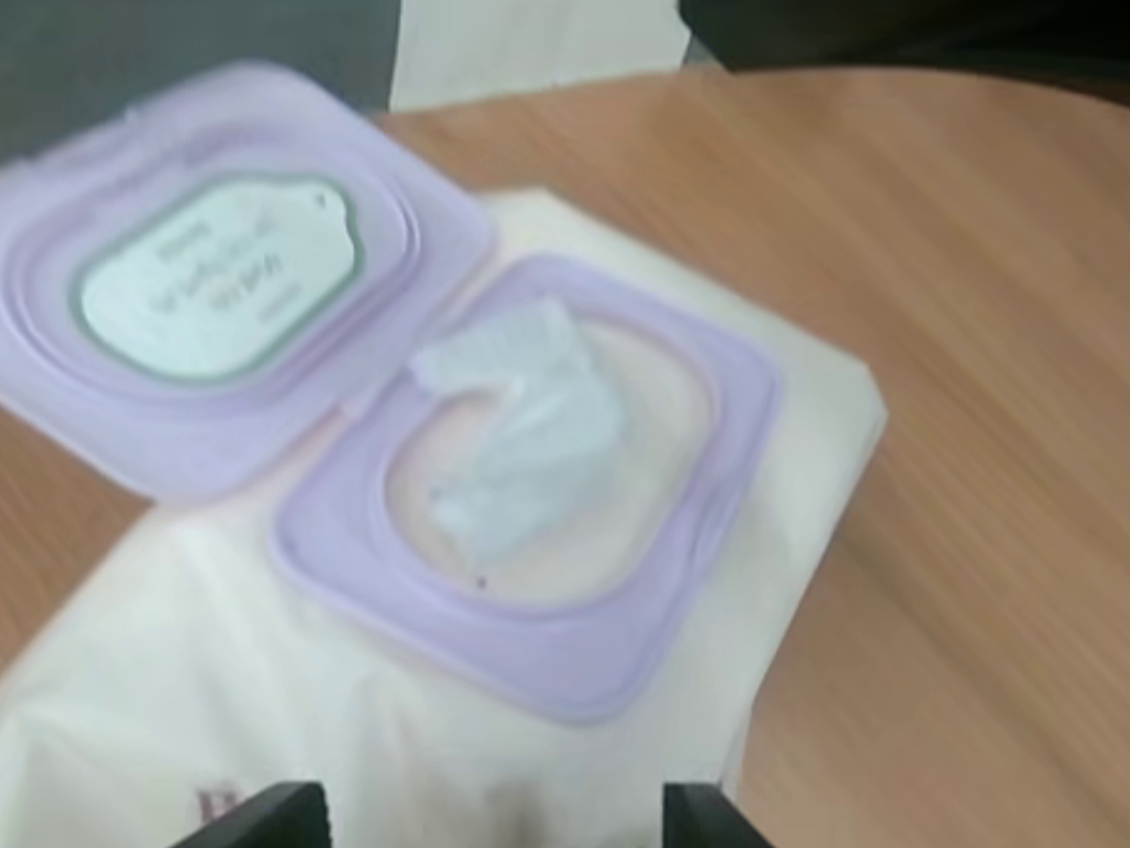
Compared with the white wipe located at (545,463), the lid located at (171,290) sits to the left in the photo.
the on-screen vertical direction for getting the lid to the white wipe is down
